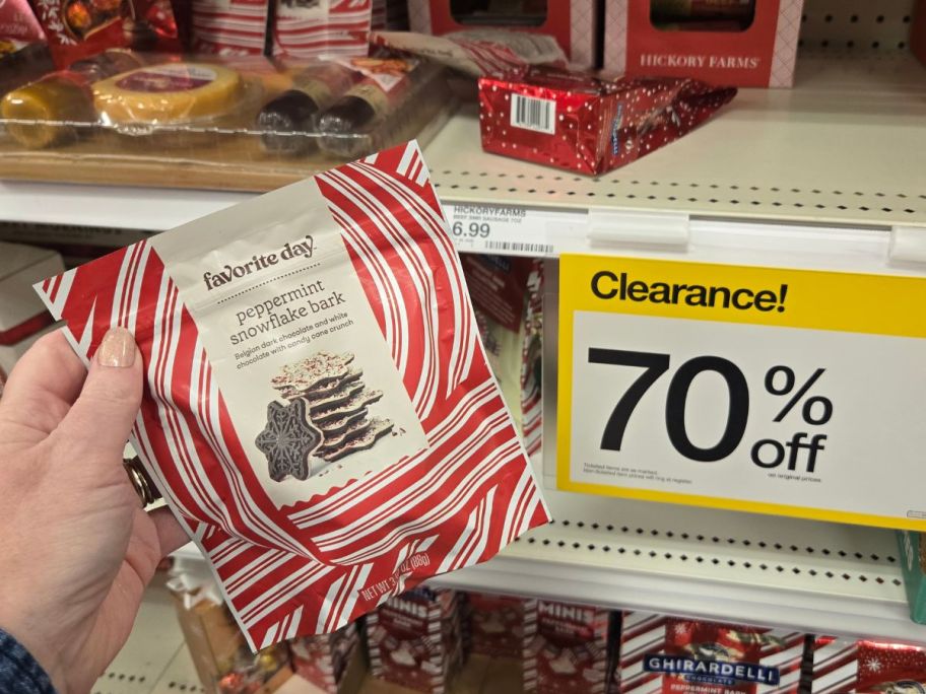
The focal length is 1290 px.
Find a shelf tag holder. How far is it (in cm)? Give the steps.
Position in the image: (638, 229)
Opposite edges: (588, 226), (689, 231)
Size in the image = √((689 − 588)² + (231 − 226)²) = 101 px
Real size ≈ 6.7 cm
Distance from the camera = focal length × real size / size in the image = 1290 × 6.7 / 101 = 85.6 cm
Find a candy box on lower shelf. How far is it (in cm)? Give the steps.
Position in the image: (589, 117)
Opposite edges: (479, 119), (735, 92)
Size in the image = √((735 − 479)² + (119 − 92)²) = 257 px
Real size ≈ 18.2 cm
Distance from the camera = focal length × real size / size in the image = 1290 × 18.2 / 257 = 91.4 cm
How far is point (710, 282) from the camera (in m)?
0.865
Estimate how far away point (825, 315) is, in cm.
86.4
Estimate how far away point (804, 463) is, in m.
0.935
